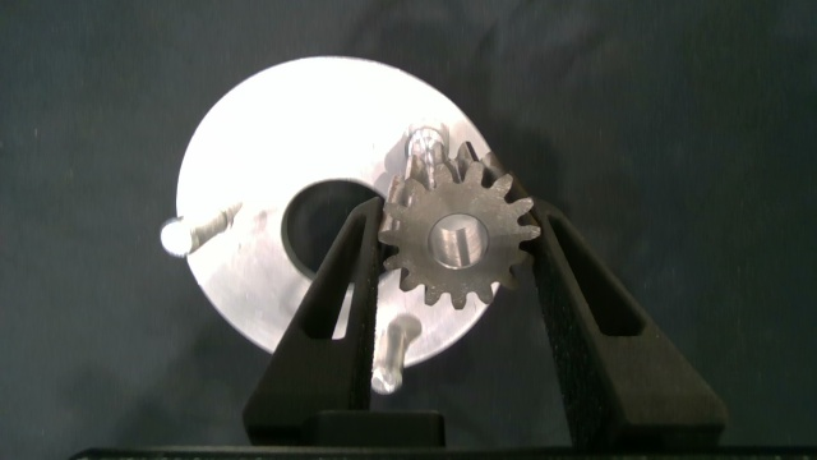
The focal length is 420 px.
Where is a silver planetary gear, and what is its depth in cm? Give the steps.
Pixel: (452, 229)
Edge pixels: (392, 185), (511, 273)
Span in the image = sqrt((511 - 392)**2 + (273 - 185)**2) = 148 px
Physical span ~ 3.8 cm
Depth = focal length * physical span / span in the image = 420 * 3.8 / 148 = 10.8 cm
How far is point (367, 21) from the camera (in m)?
0.147
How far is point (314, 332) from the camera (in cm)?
8.2
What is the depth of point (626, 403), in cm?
6.5
